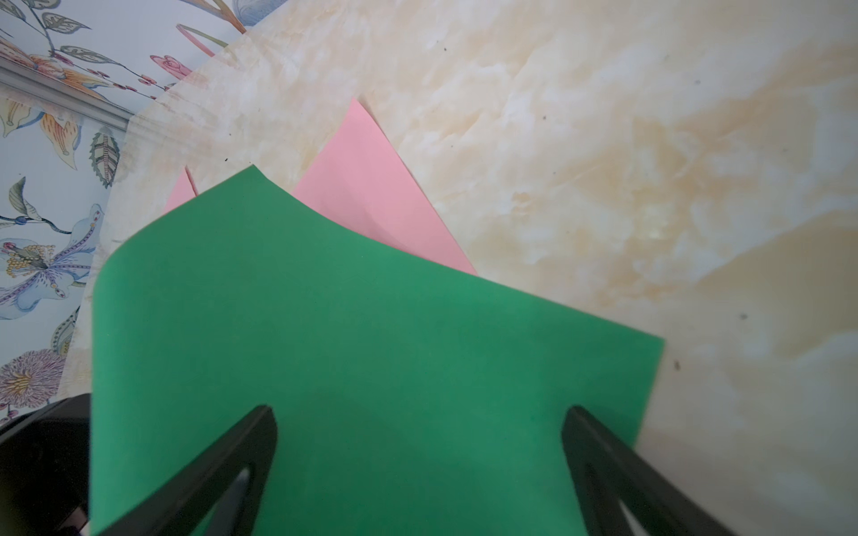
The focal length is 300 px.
the pink paper at [359, 186] from fingertips, gripper axes (millimetres; positive means left and up and forward) = [+36, +45, +109]
the green paper at [466, 363] from fingertips, gripper axes (millimetres; count left and up and forward as positive) = [-17, +5, +21]
